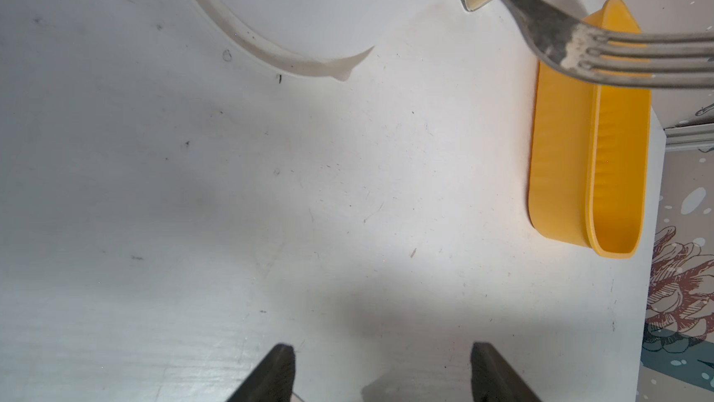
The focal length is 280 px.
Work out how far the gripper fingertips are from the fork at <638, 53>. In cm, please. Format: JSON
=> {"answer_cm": 12.4}
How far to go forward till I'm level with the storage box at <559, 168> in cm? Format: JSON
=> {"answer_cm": 19.3}
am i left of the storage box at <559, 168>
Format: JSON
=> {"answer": true}
